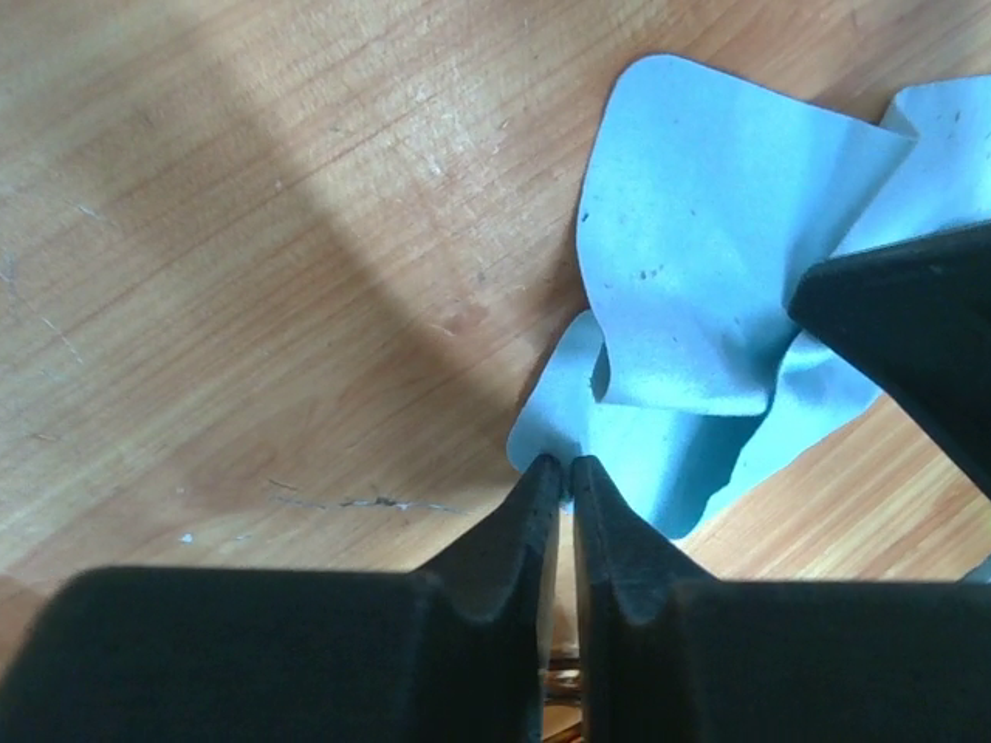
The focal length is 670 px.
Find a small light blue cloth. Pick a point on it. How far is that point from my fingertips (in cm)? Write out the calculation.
Where the fingertips would meet: at (564, 461), depth: about 14.9 cm
Small light blue cloth: at (745, 184), depth: about 13.7 cm
Ahead = object depth - fingertip depth = 13.7 - 14.9 = -1.2 cm
Right of the fingertips: about 3.7 cm
Down from the fingertips: about -5.8 cm
Distance = sqrt(ahead^2 + right^2 + down^2) = sqrt((-1.2)^2 + 3.7^2 + (-5.8)^2) = 7.0 cm
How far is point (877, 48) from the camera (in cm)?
13.8
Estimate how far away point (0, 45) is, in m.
0.08
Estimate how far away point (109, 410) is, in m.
0.10
